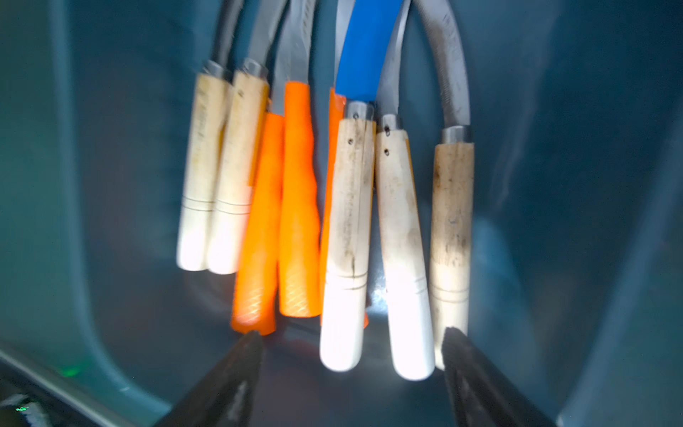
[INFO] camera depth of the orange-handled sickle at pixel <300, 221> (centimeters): 16.0
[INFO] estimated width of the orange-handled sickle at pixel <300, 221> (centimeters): 2.3
